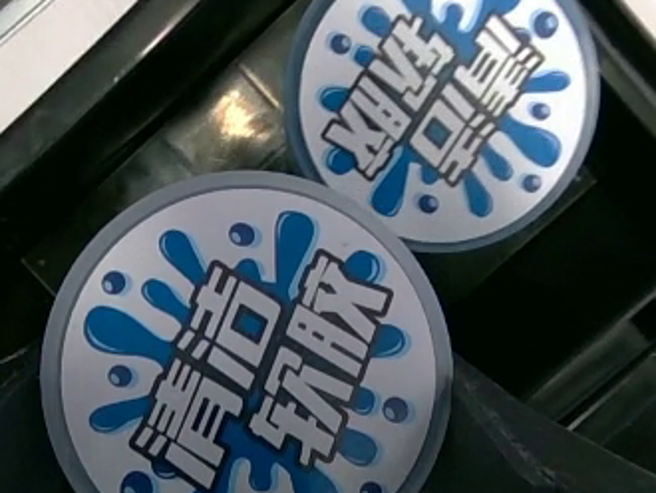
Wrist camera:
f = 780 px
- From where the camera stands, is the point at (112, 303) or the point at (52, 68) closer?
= point at (112, 303)
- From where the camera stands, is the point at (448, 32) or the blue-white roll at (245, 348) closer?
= blue-white roll at (245, 348)
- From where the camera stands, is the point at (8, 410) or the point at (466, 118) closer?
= point at (8, 410)
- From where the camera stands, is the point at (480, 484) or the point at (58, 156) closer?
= point at (480, 484)
